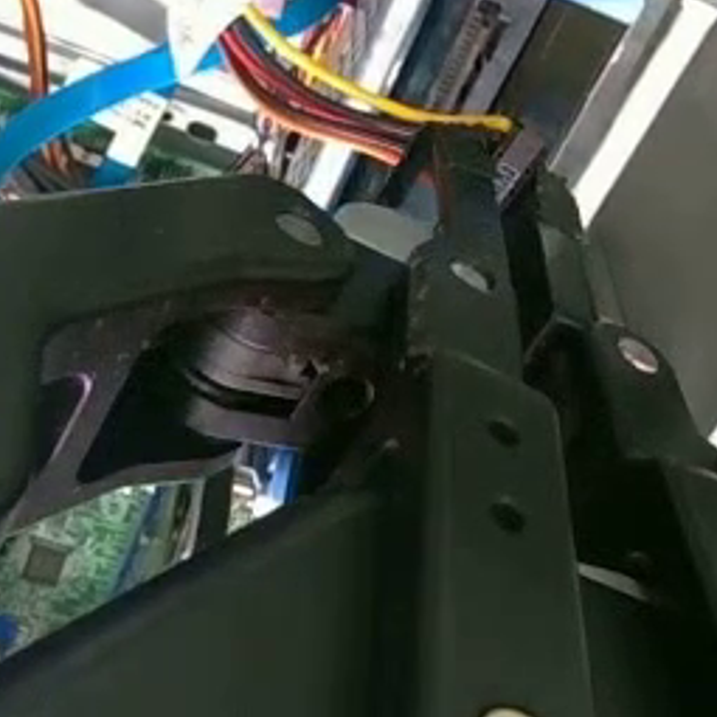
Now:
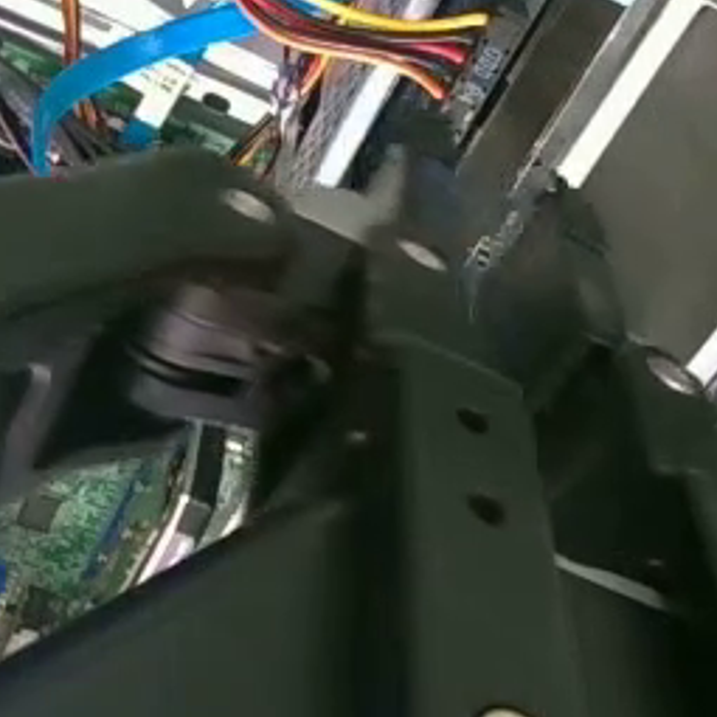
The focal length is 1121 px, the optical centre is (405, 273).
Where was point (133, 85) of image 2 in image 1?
[103, 123]
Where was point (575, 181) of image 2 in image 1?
[580, 222]
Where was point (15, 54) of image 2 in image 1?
out of view
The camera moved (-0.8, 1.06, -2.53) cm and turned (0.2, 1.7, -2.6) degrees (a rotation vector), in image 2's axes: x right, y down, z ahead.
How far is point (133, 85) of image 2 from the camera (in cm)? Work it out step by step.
In image 1: (103, 123)
Lens distortion: small
Corrected for the turn = (103, 123) rotated by (-0.2, -1.7, 2.6) degrees = (74, 111)
Shift in x = 74 - 133 = -59 px
Pixels from centre = 74 - 405 = -331 px
Depth = (focal length · move right - pixels from centre · move ahead) / shift = (1121 · (-0.8) - (-331) · (-2.53)) / (-59) = (-896.8 - 837.43) / (-59) = -1734.23 / (-59) = 29.4 cm
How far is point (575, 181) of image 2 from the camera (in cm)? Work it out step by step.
In image 1: (580, 222)
Lens distortion: small
Corrected for the turn = (580, 222) rotated by (-0.2, -1.7, 2.6) degrees = (548, 233)
Shift in y = 233 - 181 = 52 px
Pixels from centre = 233 - 273 = -40 px
Depth = (focal length · move down - pixels from centre · move ahead) / shift = (1121 · 1.06 - (-40) · (-2.53)) / 52 = (1188.26 - 101.2) / 52 = 1087.06 / 52 = 20.9 cm
